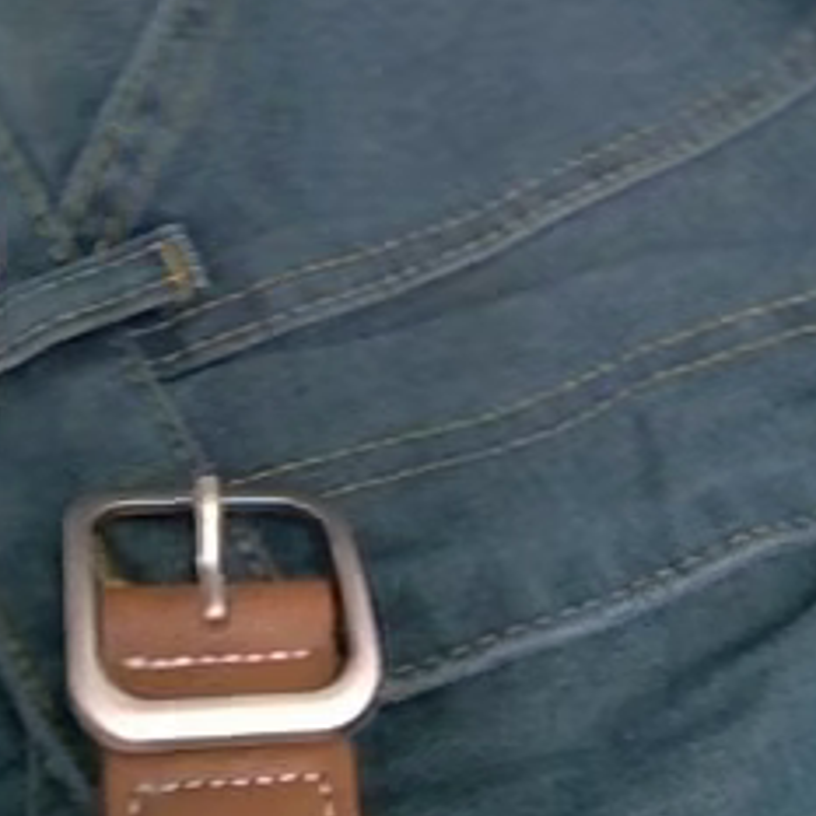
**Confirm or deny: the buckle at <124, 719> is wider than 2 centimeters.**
Yep

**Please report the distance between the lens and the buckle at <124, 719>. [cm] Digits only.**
14.9

